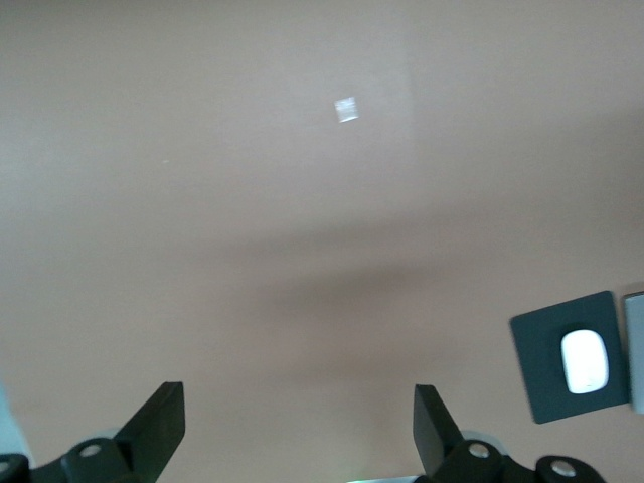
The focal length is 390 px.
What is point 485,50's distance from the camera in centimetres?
52.8

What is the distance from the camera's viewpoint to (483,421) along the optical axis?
0.660 meters

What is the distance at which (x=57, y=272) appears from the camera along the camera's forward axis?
25.04 inches

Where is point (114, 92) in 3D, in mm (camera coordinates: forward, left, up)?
(565, 308, 225)

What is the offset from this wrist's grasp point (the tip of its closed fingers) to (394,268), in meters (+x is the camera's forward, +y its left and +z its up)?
(0.442, -0.119, 0.028)

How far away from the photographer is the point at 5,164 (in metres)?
0.597

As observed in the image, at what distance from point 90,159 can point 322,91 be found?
368 mm

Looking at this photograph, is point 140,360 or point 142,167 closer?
point 142,167

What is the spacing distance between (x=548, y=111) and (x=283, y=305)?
484 mm

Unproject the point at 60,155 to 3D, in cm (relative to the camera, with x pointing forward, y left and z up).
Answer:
(59.0, 40.4, 13.8)

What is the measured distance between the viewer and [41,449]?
0.722 meters

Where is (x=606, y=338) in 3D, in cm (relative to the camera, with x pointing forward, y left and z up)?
(61.4, -44.6, -14.7)

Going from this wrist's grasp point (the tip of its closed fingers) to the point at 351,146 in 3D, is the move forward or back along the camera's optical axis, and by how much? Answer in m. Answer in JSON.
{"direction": "forward", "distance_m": 0.404}

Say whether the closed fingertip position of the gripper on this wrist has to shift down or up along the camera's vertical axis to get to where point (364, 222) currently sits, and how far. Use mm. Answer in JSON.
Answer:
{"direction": "up", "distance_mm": 97}

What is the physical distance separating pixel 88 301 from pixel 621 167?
85.0 centimetres

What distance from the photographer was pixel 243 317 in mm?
638

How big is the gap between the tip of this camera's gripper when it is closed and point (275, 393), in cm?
54.3

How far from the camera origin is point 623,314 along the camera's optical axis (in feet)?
1.979

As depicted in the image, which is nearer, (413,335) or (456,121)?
(456,121)

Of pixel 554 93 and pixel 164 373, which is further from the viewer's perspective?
pixel 164 373

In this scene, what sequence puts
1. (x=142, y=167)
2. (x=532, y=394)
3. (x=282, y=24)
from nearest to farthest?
(x=282, y=24) → (x=142, y=167) → (x=532, y=394)

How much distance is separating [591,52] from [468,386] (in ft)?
1.722

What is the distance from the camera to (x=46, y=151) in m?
0.590

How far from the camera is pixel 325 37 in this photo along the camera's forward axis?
21.02 inches

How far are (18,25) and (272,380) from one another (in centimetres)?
65.0

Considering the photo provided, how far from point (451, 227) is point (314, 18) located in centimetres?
35.4

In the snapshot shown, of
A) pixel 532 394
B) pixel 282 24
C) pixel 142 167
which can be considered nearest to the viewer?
pixel 282 24
